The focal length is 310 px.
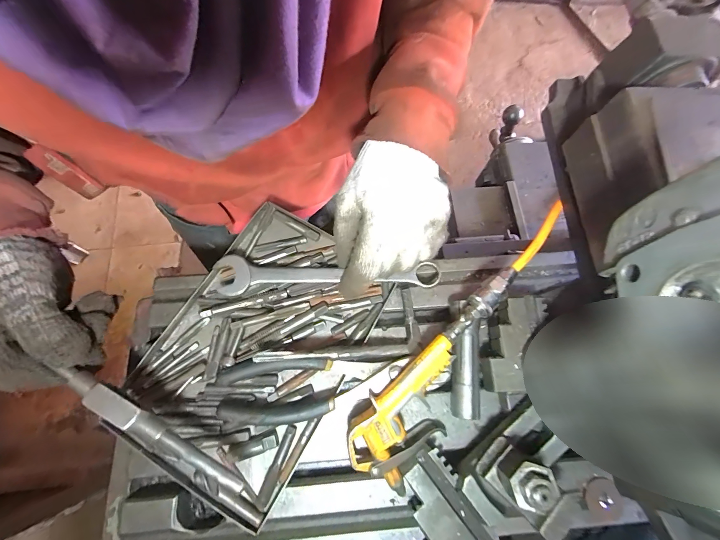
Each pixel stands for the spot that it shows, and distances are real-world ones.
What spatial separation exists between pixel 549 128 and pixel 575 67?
1.776 m

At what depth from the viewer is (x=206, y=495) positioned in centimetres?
25.2

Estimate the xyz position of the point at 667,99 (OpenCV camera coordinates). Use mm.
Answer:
(221, -123, 222)

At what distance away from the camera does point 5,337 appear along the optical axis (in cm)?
22.4

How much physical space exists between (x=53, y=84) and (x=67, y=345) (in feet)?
0.585

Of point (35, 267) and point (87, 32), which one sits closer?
point (87, 32)

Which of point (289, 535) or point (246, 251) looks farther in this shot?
point (246, 251)

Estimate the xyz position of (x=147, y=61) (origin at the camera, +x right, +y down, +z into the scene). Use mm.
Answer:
(-115, -113, 167)

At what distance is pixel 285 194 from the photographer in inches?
15.22

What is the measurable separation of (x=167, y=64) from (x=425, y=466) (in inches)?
13.13

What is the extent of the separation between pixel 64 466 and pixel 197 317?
1204mm

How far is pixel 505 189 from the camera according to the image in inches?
22.36

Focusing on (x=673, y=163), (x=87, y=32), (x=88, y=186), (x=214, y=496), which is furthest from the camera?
(x=88, y=186)

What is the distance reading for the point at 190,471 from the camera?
0.265 m

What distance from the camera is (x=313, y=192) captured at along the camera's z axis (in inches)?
15.62

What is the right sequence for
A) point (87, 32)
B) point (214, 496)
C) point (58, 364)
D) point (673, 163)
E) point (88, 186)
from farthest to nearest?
point (88, 186)
point (214, 496)
point (58, 364)
point (673, 163)
point (87, 32)

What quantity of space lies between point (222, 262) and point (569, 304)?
0.336 m

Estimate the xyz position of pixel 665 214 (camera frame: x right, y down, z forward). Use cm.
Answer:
(15.9, -2.9, 16.0)

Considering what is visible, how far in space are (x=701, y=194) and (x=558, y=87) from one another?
26.2cm

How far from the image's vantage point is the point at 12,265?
226 millimetres

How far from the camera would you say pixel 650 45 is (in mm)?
246

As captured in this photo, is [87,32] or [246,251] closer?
[87,32]

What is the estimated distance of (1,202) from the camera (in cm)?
25.0
